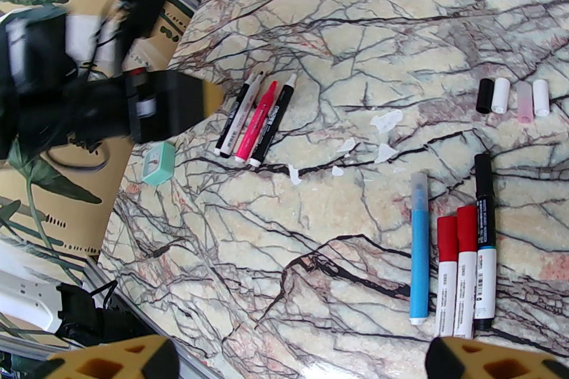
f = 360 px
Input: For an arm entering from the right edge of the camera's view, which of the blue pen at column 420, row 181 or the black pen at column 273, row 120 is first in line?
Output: The blue pen
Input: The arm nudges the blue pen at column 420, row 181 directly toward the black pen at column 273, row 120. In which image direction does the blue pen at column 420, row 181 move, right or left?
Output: Left
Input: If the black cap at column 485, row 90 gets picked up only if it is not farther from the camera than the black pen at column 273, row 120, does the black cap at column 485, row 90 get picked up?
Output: Yes
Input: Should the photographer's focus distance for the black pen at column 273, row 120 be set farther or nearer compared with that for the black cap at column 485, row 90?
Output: Farther
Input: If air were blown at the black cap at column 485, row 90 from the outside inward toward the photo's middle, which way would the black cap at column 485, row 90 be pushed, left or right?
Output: Left
